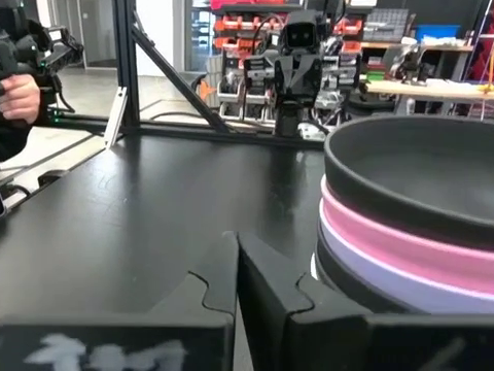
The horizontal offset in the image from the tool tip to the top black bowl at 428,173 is 0.15 meters to the right.
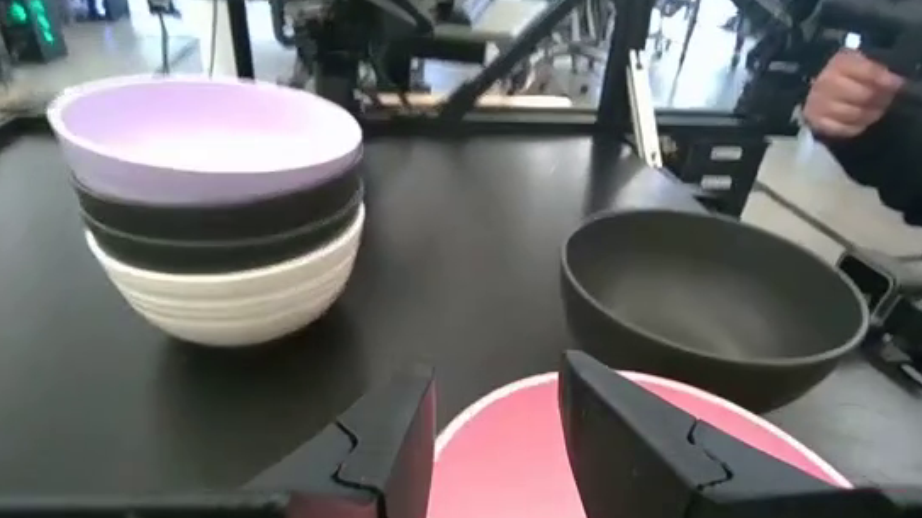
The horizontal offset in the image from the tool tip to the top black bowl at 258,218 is 0.10 meters to the left.
